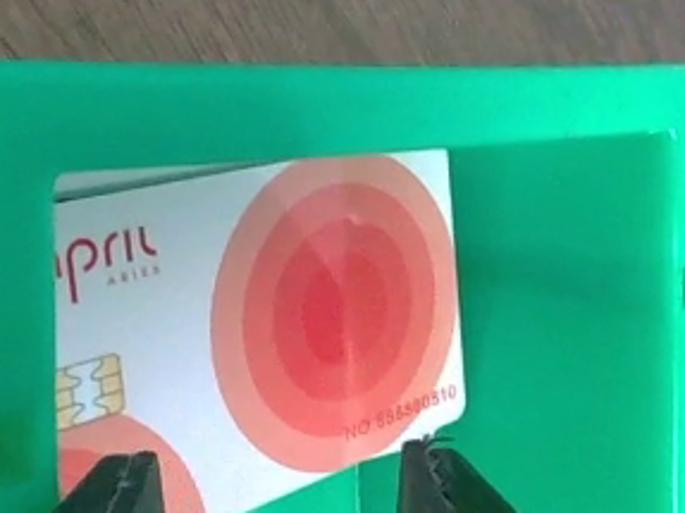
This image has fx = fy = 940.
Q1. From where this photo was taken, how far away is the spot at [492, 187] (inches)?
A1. 6.8in.

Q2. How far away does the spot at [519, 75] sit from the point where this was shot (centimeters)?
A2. 12.3cm.

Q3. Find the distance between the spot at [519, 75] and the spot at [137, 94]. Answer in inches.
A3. 2.2in.

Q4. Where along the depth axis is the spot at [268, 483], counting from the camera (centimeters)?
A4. 15.4cm.

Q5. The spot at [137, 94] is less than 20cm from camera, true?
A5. Yes.

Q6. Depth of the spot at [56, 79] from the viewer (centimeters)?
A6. 8.3cm.

